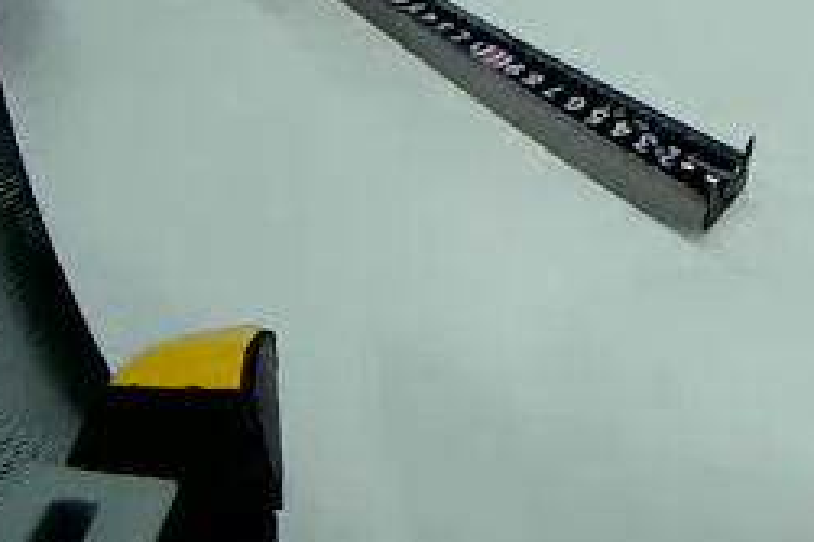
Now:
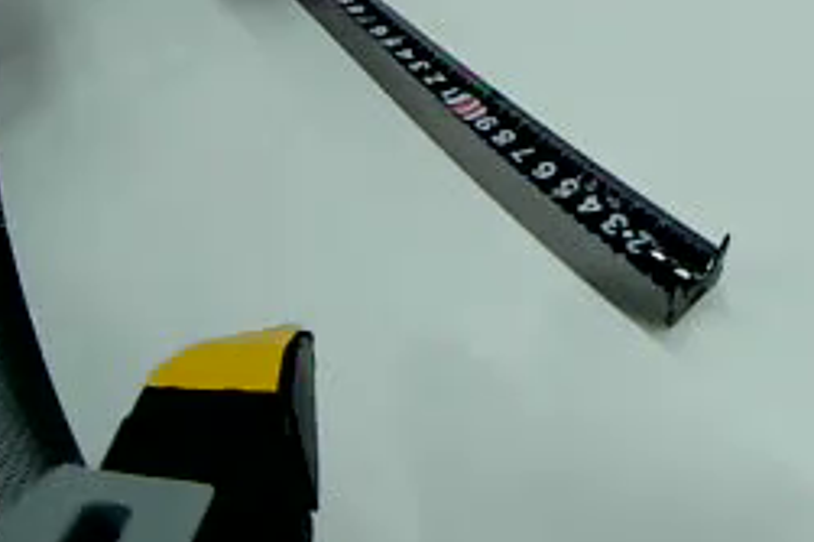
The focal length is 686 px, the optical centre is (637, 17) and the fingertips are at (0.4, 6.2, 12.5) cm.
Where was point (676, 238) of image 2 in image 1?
[703, 149]
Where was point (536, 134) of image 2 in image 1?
[563, 74]
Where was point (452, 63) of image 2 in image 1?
[475, 21]
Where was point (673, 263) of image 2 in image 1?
[703, 169]
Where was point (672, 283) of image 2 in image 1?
[706, 189]
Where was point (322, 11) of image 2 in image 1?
out of view
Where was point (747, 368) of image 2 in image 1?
[773, 298]
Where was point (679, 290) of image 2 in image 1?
[713, 195]
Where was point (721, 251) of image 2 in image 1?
[745, 158]
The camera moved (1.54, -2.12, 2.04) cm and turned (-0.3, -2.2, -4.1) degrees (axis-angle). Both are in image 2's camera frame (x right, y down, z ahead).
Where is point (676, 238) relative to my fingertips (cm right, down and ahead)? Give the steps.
In image 1: (703, 149)
Lens distortion: small
Corrected for the turn = (703, 149) rotated by (0.3, 2.2, 4.1) degrees = (720, 151)
Parallax in y = 151 - 238 = -87 px
Pixels from centre = 151 - 17 = 134 px
Depth = (focal length * move down - pixels from centre * move ahead) / parallax = (686 * (-2.12) - 134 * 2.04) / (-87) = (-1454.32 - 273.36) / (-87) = -1727.68 / (-87) = 19.9 cm
Right of the camera: about 1.1 cm
Down from the camera: about 6.6 cm
Offset = (right, down, depth) - fingertips = (1.1, 6.6, 19.9) - (0.4, 6.2, 12.5) = (0.7, 0.4, 7.4) cm
Is that point where the fingertips would close? no
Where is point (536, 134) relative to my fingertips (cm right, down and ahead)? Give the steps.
In image 1: (563, 74)
Lens distortion: small
Corrected for the turn = (563, 74) rotated by (0.3, 2.2, 4.1) degrees = (586, 66)
Parallax in y = 66 - 134 = -68 px
Pixels from centre = 66 - 17 = 49 px
Depth = (focal length * move down - pixels from centre * move ahead) / parallax = (686 * (-2.12) - 49 * 2.04) / (-68) = (-1454.32 - 99.96) / (-68) = -1554.28 / (-68) = 22.9 cm
Right of the camera = (x - centre x) * depth / focal length = (536 - 637) * 22.9 / 686 = -3.4 cm
Down from the camera = (y - centre y) * depth / focal length = (134 - 17) * 22.9 / 686 = 3.9 cm
Offset = (right, down, depth) - fingertips = (-3.4, 3.9, 22.9) - (0.4, 6.2, 12.5) = (-3.8, -2.3, 10.4) cm
Is that point where the fingertips would close? no
